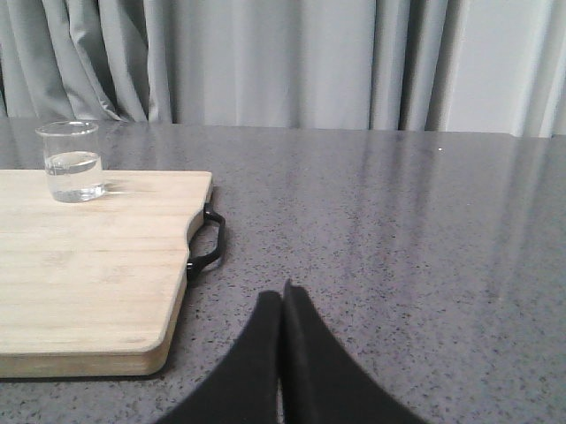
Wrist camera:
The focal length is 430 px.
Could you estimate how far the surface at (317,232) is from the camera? About 38 cm
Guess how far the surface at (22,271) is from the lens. About 27 cm
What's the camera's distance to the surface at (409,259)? About 34 cm
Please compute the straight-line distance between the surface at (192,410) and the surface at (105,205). About 34 cm
